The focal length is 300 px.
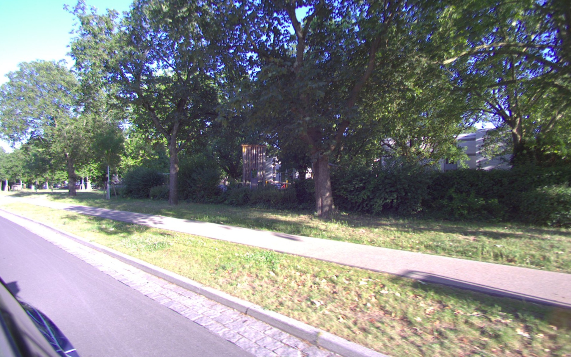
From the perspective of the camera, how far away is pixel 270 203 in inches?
520

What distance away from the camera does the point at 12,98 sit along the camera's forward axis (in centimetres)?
2511

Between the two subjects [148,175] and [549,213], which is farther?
[148,175]

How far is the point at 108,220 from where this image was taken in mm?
11305

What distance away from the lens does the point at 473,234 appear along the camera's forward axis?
6548mm

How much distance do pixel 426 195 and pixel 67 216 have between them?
14.7 m

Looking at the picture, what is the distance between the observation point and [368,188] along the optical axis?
10248mm

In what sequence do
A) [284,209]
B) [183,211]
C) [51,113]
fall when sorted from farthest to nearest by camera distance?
[51,113] > [183,211] > [284,209]

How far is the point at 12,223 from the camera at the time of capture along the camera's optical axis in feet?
39.3

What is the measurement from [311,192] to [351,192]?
1.85 meters

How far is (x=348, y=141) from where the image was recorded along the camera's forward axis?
9.48 m

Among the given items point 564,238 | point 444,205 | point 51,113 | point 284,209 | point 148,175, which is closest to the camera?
point 564,238

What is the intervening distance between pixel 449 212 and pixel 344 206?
318 centimetres

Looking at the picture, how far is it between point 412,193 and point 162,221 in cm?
863

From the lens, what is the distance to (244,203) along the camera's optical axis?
47.0 feet

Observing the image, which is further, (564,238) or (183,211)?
(183,211)

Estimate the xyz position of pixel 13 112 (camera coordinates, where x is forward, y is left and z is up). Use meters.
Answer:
(25.18, 22.71, 5.38)

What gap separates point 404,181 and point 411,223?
5.29 ft

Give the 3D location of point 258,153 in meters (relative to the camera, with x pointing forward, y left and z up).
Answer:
(23.16, 1.73, 1.83)

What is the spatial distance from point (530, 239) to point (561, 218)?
2.22 metres

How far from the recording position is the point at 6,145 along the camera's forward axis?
24.1 metres

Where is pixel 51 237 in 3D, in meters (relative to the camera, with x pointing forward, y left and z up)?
(8.51, 6.59, -1.68)

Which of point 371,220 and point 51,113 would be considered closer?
point 371,220
